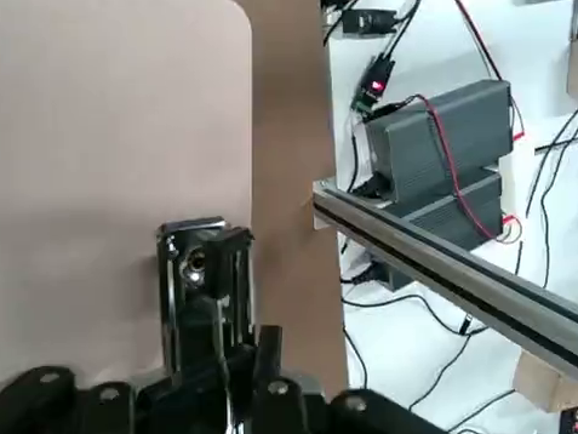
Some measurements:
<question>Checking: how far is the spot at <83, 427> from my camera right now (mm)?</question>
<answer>95 millimeters</answer>
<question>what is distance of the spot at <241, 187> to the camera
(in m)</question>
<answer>0.134 meters</answer>
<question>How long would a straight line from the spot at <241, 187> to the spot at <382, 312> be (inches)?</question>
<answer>29.1 inches</answer>
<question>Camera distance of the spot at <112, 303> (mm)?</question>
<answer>128 millimeters</answer>
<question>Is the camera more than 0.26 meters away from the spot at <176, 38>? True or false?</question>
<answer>false</answer>
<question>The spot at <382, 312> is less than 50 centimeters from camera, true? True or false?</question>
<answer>false</answer>
